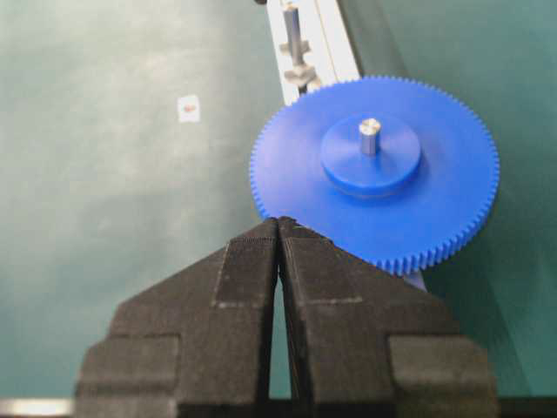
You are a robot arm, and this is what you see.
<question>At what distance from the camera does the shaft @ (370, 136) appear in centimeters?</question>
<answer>The camera sees the shaft @ (370, 136) at a depth of 30.3 centimeters.</answer>
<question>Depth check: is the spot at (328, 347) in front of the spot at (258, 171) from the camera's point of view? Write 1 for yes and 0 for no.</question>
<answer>1</answer>
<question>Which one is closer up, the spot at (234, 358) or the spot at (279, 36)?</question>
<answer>Of the spot at (234, 358) and the spot at (279, 36), the camera is closer to the spot at (234, 358).</answer>
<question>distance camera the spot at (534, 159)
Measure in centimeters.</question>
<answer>The distance between the lens and the spot at (534, 159) is 37.8 centimeters.</answer>
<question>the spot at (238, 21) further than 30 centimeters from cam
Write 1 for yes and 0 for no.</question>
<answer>1</answer>
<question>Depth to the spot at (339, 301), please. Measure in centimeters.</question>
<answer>Judging by eye, the spot at (339, 301) is 9.7 centimeters from the camera.</answer>
